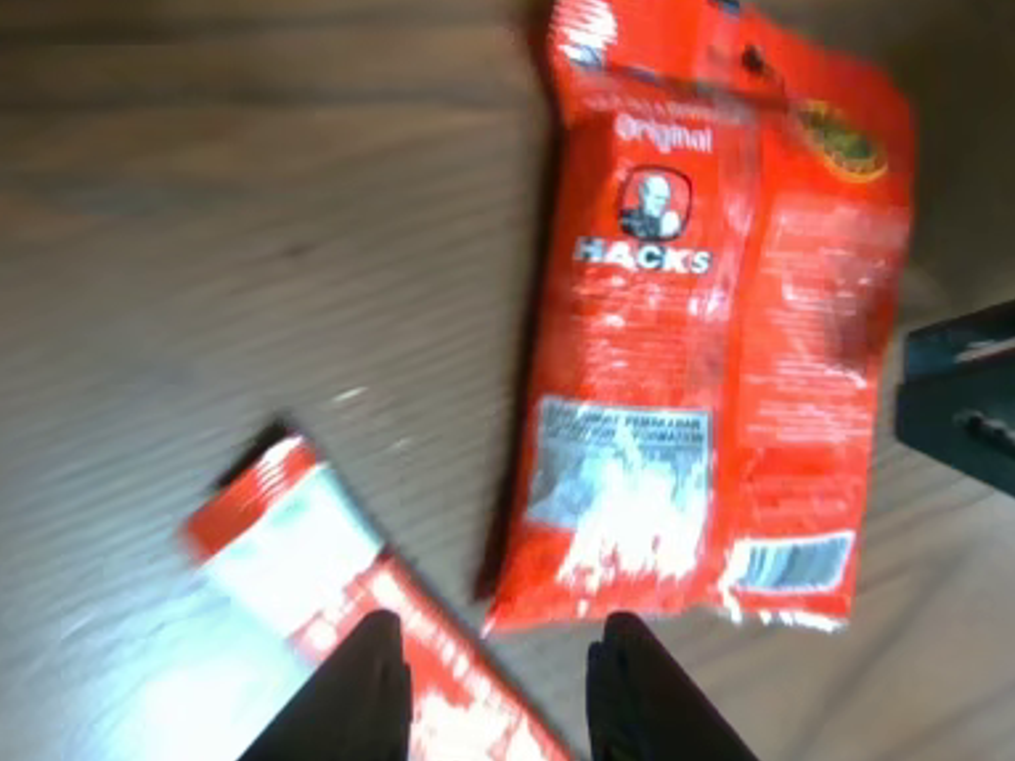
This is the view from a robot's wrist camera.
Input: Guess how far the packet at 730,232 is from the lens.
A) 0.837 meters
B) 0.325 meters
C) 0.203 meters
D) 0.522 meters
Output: C)
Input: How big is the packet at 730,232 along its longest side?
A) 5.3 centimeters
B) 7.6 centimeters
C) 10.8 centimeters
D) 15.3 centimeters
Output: D)
